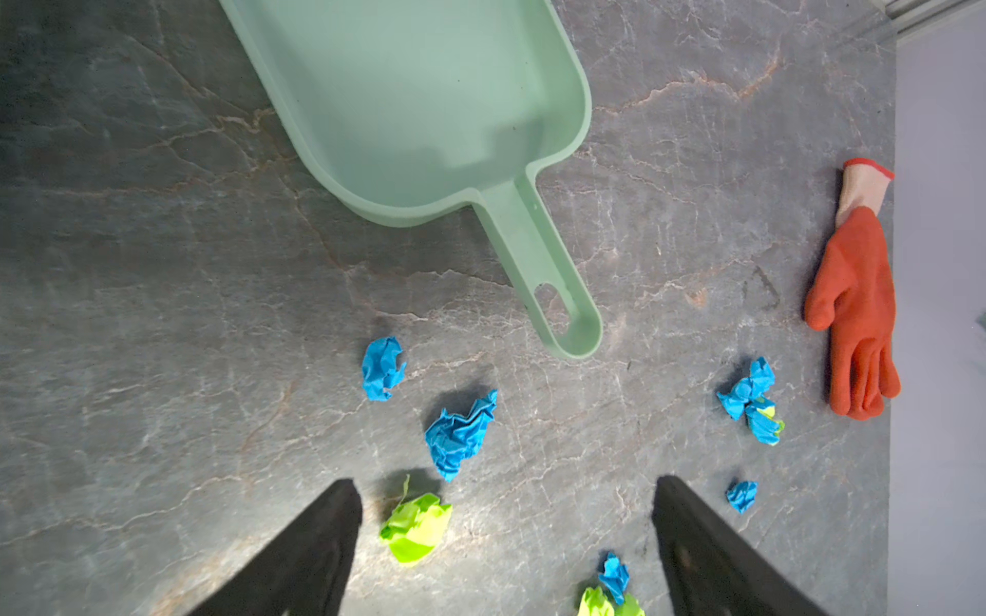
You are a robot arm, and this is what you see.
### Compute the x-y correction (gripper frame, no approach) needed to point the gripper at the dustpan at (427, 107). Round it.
In the gripper's frame, pointing the fingers straight at the dustpan at (427, 107) calls for a shift of 3 cm left and 9 cm up.

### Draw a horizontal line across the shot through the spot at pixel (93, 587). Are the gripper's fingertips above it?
Yes.

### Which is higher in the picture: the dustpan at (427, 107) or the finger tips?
The dustpan at (427, 107) is higher in the picture.

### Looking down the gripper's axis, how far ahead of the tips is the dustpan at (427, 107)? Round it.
The approach-axis offset between the TCP and the dustpan at (427, 107) is 13 cm.

